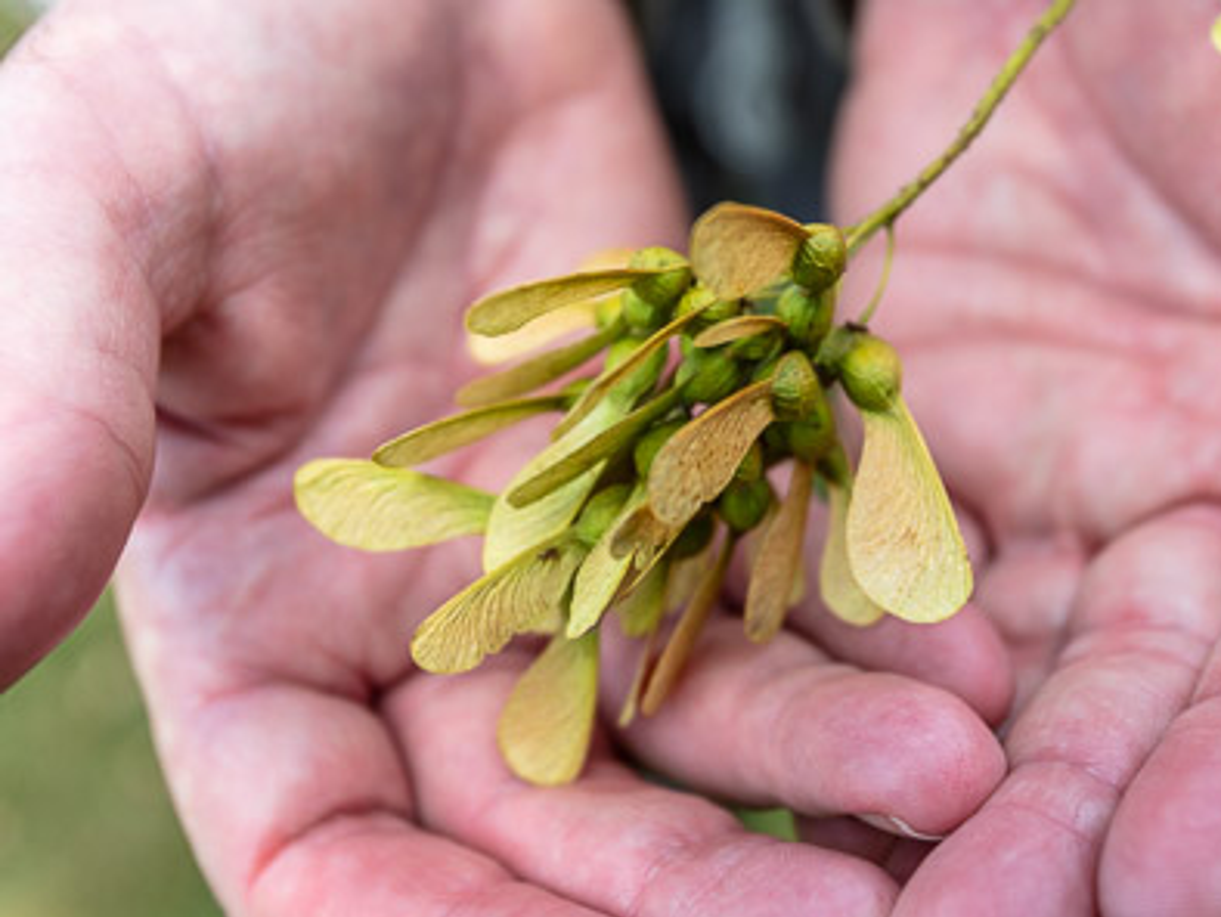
Is the dried seed wing at 906,525 less than 6.4 inches out from the lens? Answer yes or no.
Answer: no
What's the straight distance from the dried seed wing at 906,525 over to point 224,360? Tell me briefly.
Answer: Taking depth into account, the dried seed wing at 906,525 and point 224,360 are 3.5 inches apart.
Work out how far point 757,264 is from point 181,106. Tell me briefly.
Answer: The actual distance between point 757,264 and point 181,106 is close to 3.0 inches.
What's the distance from my viewpoint to point 757,264? Tell me briefly.
Answer: The camera sees point 757,264 at a depth of 8.8 inches.
is the camera less than 14 inches away from point 224,360
Answer yes or no.
Answer: yes
